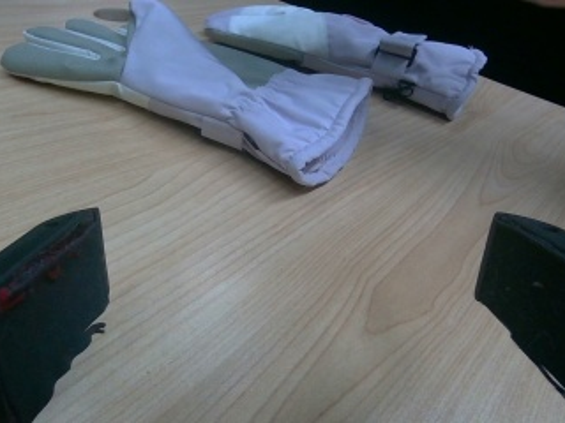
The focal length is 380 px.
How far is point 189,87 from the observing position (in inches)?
8.58

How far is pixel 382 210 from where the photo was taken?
0.211 metres

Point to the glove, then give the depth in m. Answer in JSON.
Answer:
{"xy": [218, 87], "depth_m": 0.215}

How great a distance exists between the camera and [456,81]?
30.5 cm

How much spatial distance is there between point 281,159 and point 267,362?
100mm

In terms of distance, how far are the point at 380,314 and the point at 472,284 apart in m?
0.053

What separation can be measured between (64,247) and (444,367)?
0.134 m

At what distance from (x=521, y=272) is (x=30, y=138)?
230mm

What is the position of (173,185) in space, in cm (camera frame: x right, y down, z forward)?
(-5.6, -1.3, 19.3)

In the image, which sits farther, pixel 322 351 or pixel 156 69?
pixel 156 69

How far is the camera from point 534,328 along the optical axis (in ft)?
0.256

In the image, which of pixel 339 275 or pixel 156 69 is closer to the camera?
pixel 339 275

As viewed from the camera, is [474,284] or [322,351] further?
[474,284]

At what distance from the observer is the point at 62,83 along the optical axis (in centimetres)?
24.2

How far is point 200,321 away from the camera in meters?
0.137

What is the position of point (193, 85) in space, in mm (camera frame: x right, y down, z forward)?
(-52, -74, 219)

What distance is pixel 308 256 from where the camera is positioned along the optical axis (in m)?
0.174

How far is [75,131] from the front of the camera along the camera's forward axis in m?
0.214
